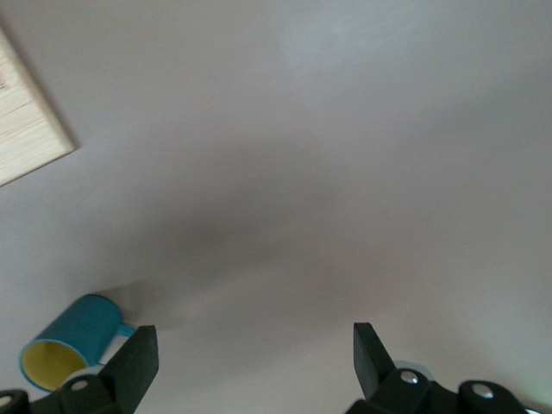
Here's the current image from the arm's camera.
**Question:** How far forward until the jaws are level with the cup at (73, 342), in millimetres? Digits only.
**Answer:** 208

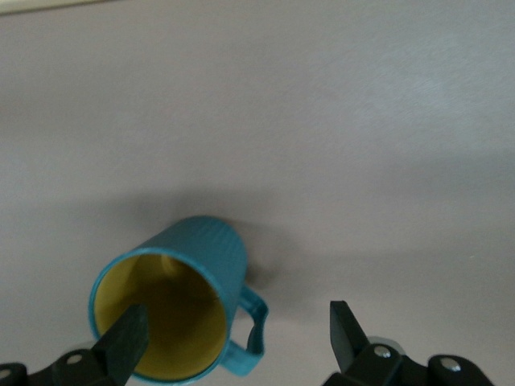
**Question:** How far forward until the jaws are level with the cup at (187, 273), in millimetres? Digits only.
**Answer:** 90

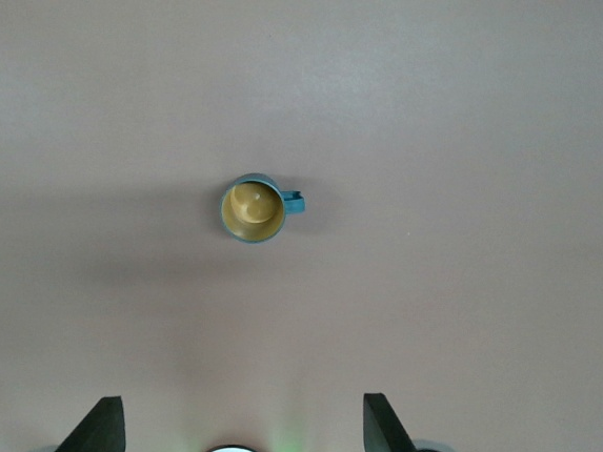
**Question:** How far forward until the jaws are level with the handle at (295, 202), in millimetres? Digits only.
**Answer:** 367

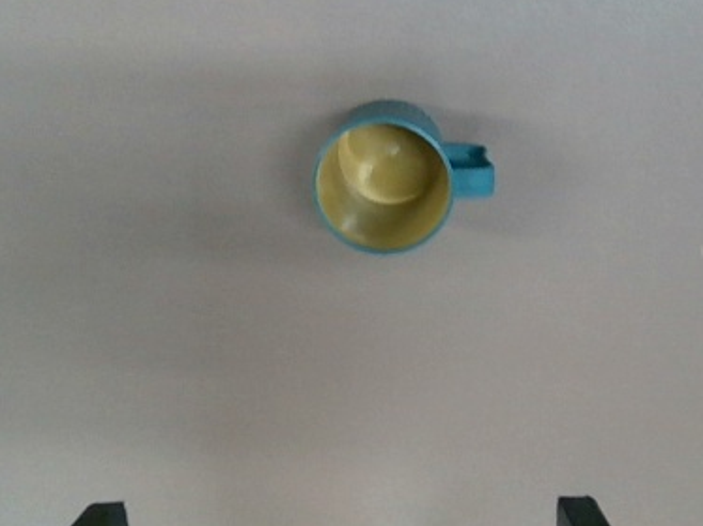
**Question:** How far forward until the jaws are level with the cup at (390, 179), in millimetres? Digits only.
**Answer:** 349

